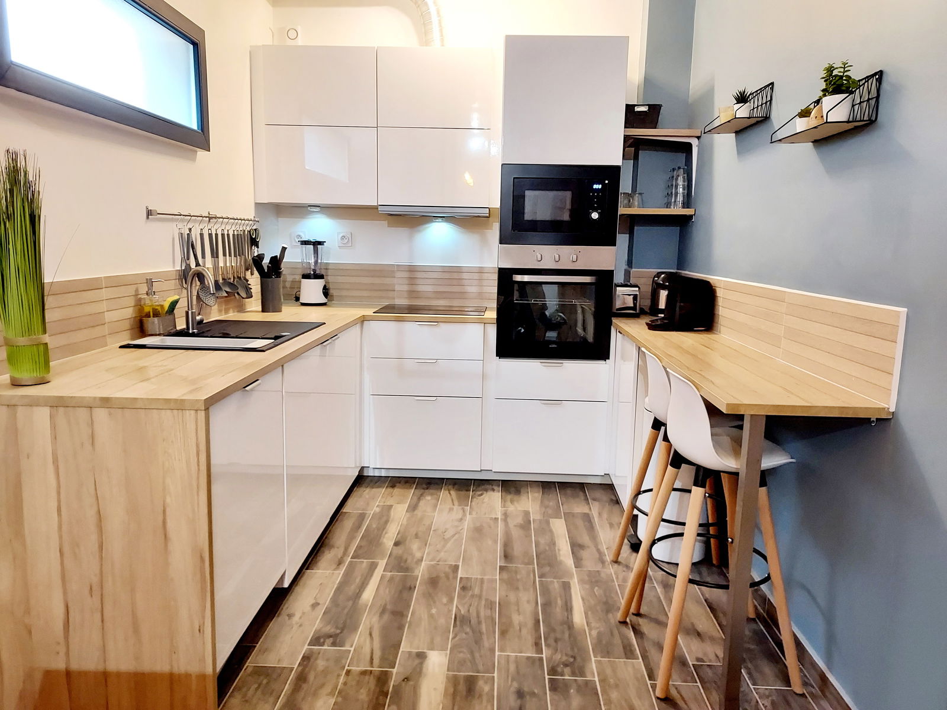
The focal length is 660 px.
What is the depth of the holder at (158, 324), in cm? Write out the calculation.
Edge pixels: (141, 327), (176, 323)
Real span ≈ 13.3 cm
Span in pixels = sqrt((176 - 141)^2 + (327 - 323)^2) = 35 px
Depth = focal length * real span / span in pixels = 660 * 13.3 / 35 = 250.8 cm
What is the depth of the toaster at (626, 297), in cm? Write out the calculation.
Edge pixels: (625, 282), (625, 315)
Real span ≈ 18.1 cm
Span in pixels = 315 - 282 = 33 px
Depth = focal length * real span / span in pixels = 660 * 18.1 / 33 = 362.0 cm
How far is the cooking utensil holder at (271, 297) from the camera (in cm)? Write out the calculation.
Edge pixels: (271, 277), (272, 312)
Real span ≈ 18.4 cm
Span in pixels = sqrt((272 - 271)^2 + (312 - 277)^2) = 35 px
Depth = focal length * real span / span in pixels = 660 * 18.4 / 35 = 347.0 cm
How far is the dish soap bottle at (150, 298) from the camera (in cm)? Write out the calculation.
Edge pixels: (150, 277), (151, 317)
Real span ≈ 14.9 cm
Span in pixels = sqrt((151 - 150)^2 + (317 - 277)^2) = 40 px
Depth = focal length * real span / span in pixels = 660 * 14.9 / 40 = 245.8 cm
